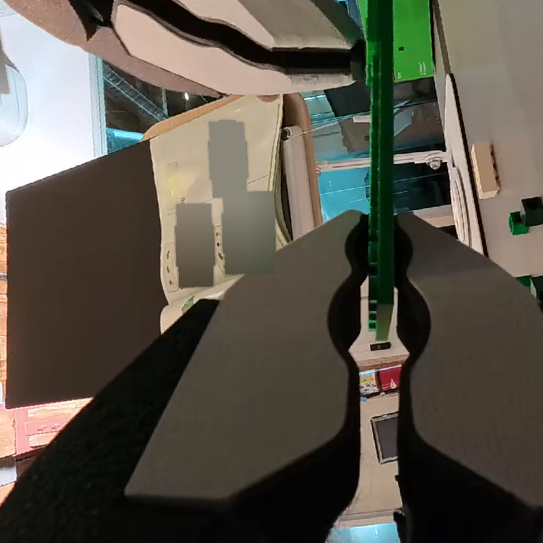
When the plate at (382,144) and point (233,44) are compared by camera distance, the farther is point (233,44).
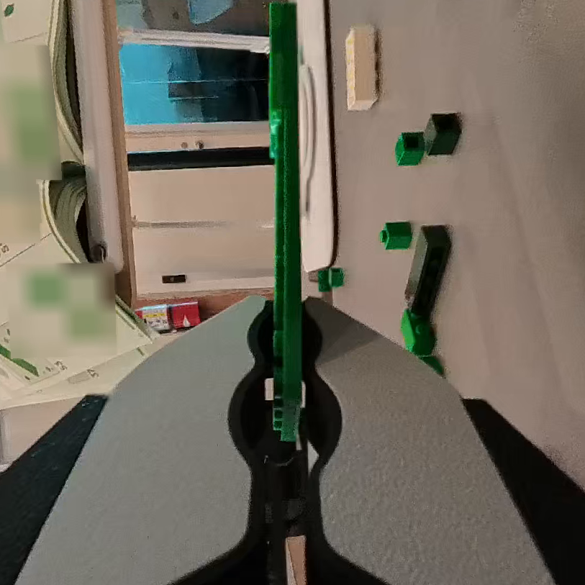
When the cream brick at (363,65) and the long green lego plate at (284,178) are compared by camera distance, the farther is the cream brick.
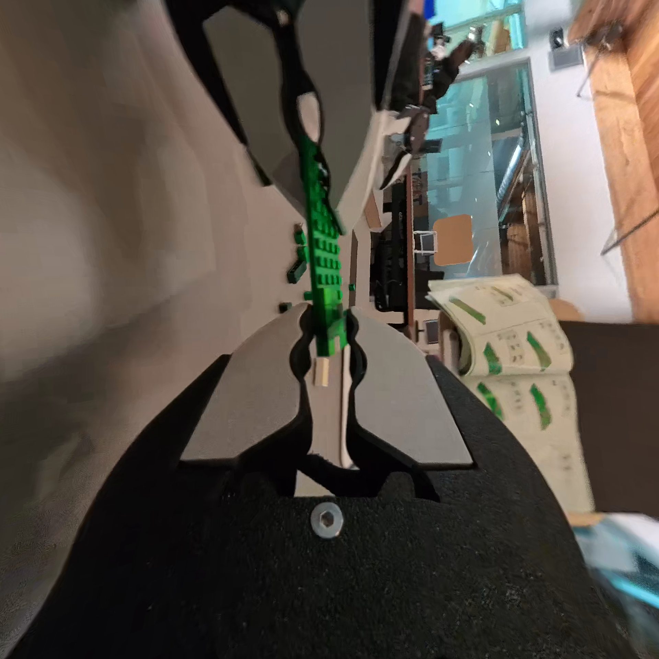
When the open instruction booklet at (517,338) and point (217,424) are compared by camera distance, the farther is the open instruction booklet at (517,338).
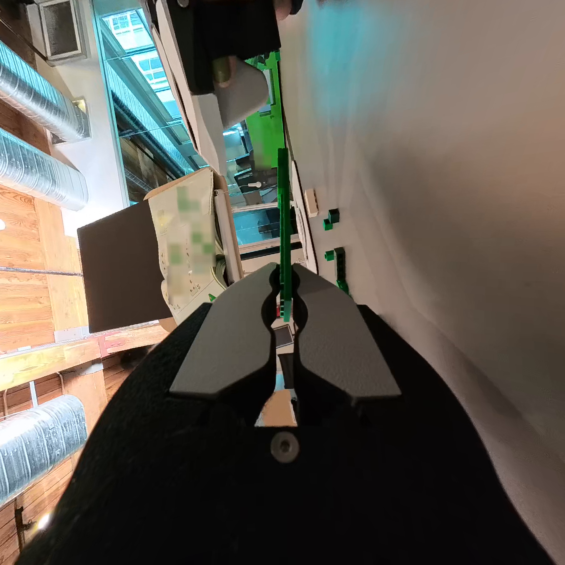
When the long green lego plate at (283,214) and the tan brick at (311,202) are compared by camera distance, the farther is the tan brick.
